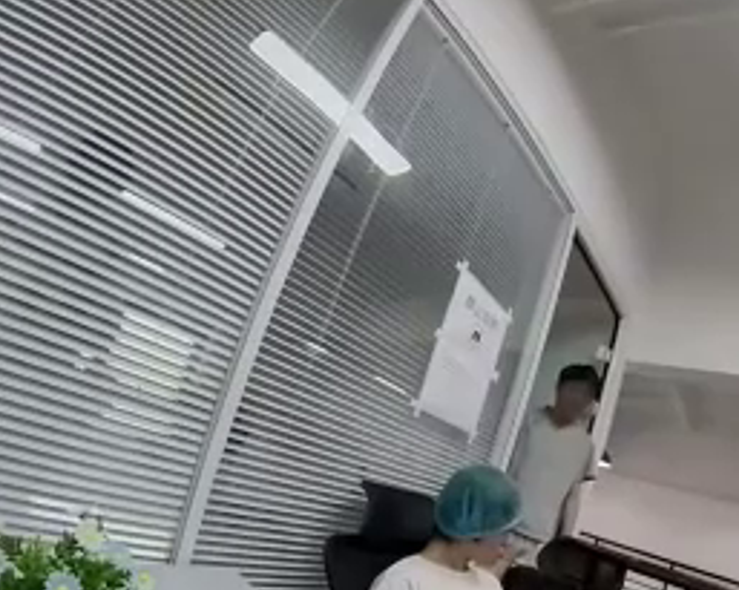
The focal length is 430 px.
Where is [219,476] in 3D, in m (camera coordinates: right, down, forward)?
(-0.333, 0.373, 0.863)

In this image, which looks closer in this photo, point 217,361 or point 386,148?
point 217,361

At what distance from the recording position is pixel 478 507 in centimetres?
93.2

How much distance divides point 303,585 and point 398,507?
0.334m

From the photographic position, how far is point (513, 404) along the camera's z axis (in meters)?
1.634

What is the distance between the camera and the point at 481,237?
1513 millimetres

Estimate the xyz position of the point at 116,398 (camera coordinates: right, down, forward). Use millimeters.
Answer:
(-482, 169, 759)

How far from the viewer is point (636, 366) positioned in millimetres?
2362

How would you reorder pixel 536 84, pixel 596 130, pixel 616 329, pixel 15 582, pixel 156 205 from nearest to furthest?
pixel 15 582 → pixel 156 205 → pixel 536 84 → pixel 596 130 → pixel 616 329

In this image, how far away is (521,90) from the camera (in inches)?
66.02

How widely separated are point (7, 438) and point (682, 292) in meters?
3.140

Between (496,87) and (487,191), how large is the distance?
0.384m

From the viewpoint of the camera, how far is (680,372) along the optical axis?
7.147 ft

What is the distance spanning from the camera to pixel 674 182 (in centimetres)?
284.1

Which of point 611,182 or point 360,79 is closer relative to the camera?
point 360,79

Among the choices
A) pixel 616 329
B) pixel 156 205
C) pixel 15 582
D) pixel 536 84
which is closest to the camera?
pixel 15 582

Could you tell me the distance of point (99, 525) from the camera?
382 millimetres

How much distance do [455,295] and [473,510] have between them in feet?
2.290

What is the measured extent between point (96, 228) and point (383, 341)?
0.735 meters

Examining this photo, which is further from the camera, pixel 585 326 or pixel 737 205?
pixel 737 205

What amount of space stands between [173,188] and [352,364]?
1.897 ft

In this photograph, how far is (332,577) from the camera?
0.796 metres

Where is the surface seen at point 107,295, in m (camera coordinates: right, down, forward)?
(-0.481, -0.023, 0.774)
